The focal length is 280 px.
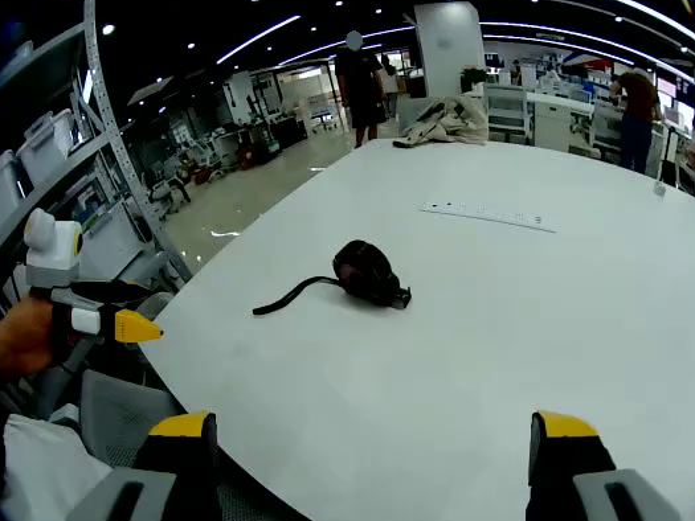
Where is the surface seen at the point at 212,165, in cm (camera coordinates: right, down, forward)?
(-259.7, -183.6, 471.9)

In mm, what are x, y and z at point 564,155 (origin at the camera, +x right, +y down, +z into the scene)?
(761, -406, 735)

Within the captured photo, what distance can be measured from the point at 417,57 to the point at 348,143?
111.86 inches

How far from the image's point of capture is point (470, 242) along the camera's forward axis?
18.53 inches

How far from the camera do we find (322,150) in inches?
165.93

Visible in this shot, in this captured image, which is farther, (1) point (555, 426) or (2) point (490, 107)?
(2) point (490, 107)

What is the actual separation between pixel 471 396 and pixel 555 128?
3094 mm

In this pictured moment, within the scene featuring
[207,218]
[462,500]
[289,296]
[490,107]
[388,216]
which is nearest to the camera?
[462,500]

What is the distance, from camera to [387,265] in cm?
38.7

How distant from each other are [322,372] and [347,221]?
37.2 centimetres

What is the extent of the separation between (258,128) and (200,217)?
89.89 inches

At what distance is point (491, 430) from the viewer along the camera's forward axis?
0.225m

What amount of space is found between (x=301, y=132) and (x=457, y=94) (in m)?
3.085

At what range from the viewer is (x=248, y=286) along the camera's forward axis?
1.768 ft

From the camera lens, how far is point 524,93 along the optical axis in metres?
2.086

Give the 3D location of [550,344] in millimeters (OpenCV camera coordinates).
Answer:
(256, 103, 277)

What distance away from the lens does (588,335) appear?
0.263 m

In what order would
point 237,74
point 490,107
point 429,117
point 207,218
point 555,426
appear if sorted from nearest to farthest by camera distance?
1. point 555,426
2. point 429,117
3. point 490,107
4. point 207,218
5. point 237,74

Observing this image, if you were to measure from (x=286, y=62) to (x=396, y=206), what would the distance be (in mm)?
6507

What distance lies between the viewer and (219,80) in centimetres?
486.3

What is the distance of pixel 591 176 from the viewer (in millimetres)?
588

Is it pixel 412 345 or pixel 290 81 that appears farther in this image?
pixel 290 81

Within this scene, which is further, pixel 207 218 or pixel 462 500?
pixel 207 218
